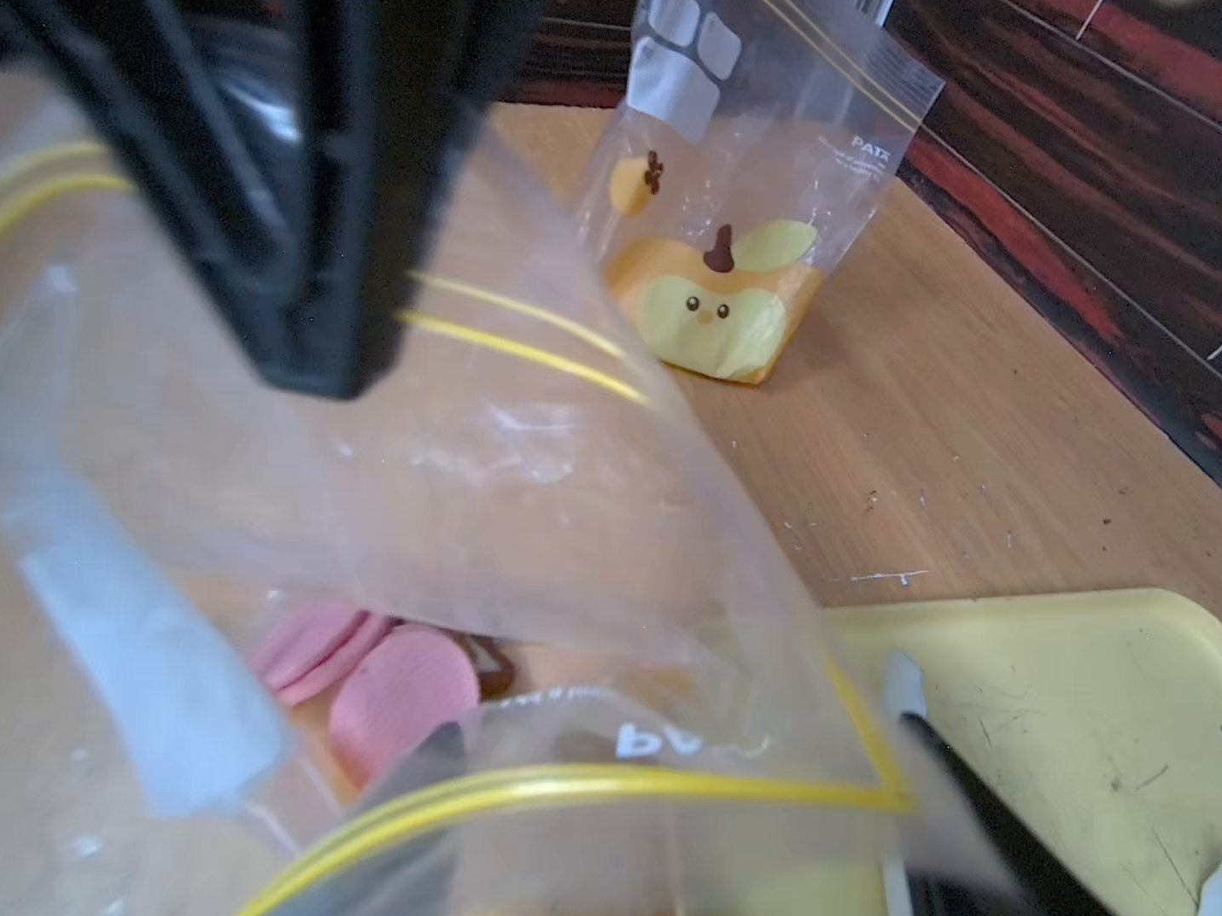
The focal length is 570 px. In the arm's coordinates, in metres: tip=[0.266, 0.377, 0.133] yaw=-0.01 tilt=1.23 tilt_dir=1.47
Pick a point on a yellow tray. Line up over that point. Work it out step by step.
Yellow tray: at (1122, 712)
Where the gripper would land: (572, 866)
Offset right in the picture ≈ 0.242 m
Offset up in the picture ≈ 0.061 m
Picture right, in the arm's axes = (cos(yaw), sin(yaw)) = (cos(-0.01), sin(-0.01)) = (1.000, -0.010)
Picture up, in the arm's axes = (-sin(yaw), cos(yaw)) = (0.010, 1.000)
Move = offset right × picture right + offset up × picture up = 0.242 × (1.000, -0.010) + 0.061 × (0.010, 1.000) = (0.243, 0.059) m
New position = tip + move = (0.266, 0.377) + (0.243, 0.059) = (0.509, 0.436) m
Distance to move = √(0.243² + 0.059²) = 0.250 m
Lined up to begin with (within 0.02 m)? 0.250 ≥ 0.02, so no
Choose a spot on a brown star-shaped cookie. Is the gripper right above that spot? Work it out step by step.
Brown star-shaped cookie: at (494, 662)
Where the gripper would land: (572, 866)
Offset right in the picture ≈ -0.036 m
Offset up in the picture ≈ 0.056 m
Picture right, in the arm's axes = (cos(yaw), sin(yaw)) = (cos(-0.01), sin(-0.01)) = (1.000, -0.010)
Picture up, in the arm's axes = (-sin(yaw), cos(yaw)) = (0.010, 1.000)
Move = offset right × picture right + offset up × picture up = -0.036 × (1.000, -0.010) + 0.056 × (0.010, 1.000) = (-0.035, 0.056) m
New position = tip + move = (0.266, 0.377) + (-0.035, 0.056) = (0.231, 0.433) m
Distance to move = √((-0.035)² + 0.056²) = 0.066 m
Lined up (within 0.02 m)? 0.066 ≥ 0.02, so no
